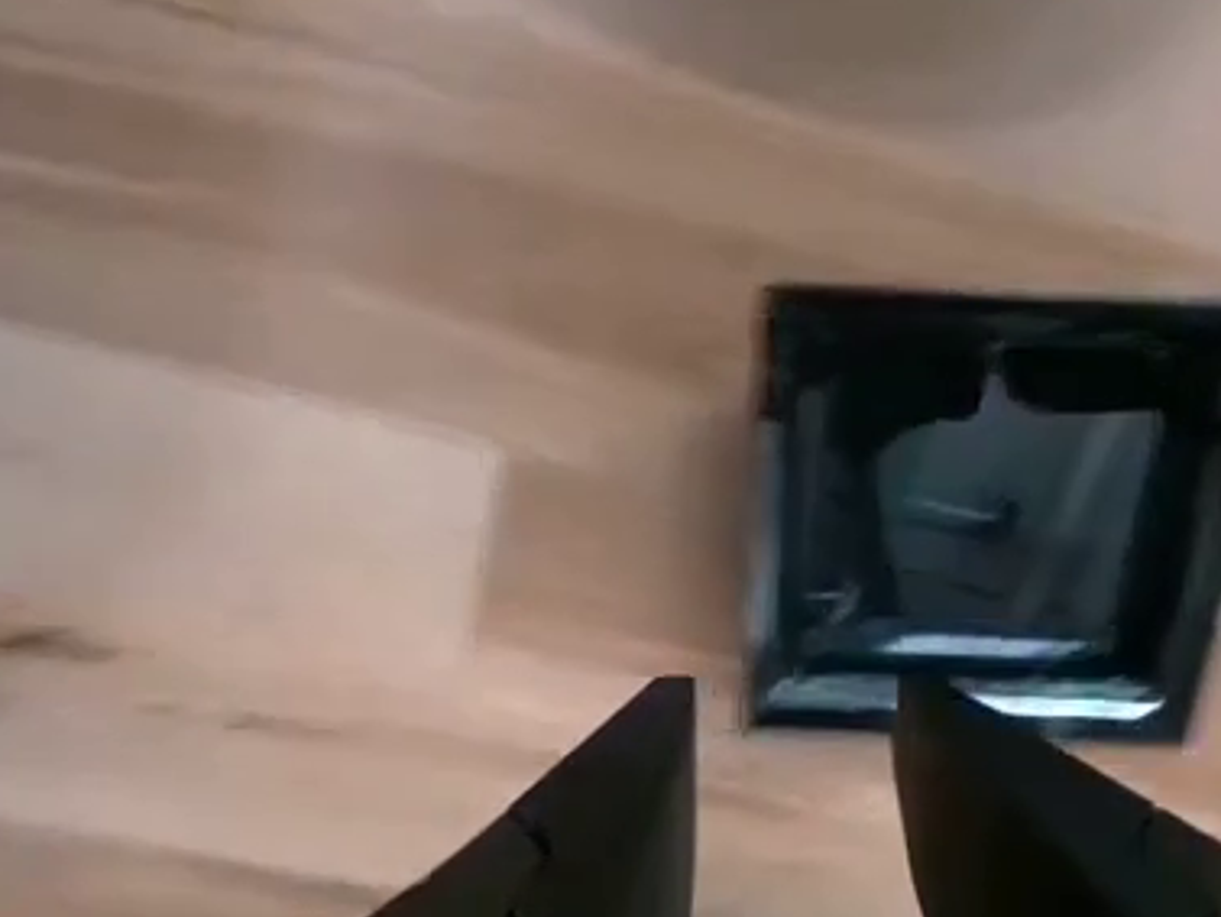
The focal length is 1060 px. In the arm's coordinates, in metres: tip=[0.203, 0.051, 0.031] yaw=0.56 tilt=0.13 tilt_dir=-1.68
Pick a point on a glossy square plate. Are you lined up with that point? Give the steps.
Glossy square plate: pixel (1015, 520)
Spot straight below the gripper: (811, 533)
Gap right in the picture ≈ 0.028 m
Gap up in the picture ≈ 0.001 m
Picture right, in the arm's axes = (cos(yaw), sin(yaw)) = (cos(0.56), sin(0.56)) = (0.847, 0.531)
Picture up, in the arm's axes = (-sin(yaw), cos(yaw)) = (-0.531, 0.847)
Move = gap right * picture right + gap up * picture up = 0.028 * (0.847, 0.531) + 0.001 * (-0.531, 0.847) = (0.023, 0.016) m
Goal = tip + move = (0.203, 0.051) + (0.023, 0.016) = (0.226, 0.067) m
Length of the move = sqrt(0.023^2 + 0.016^2) = 0.028 m
Lined up (within 0.02 m)? 0.028 >= 0.02, so no
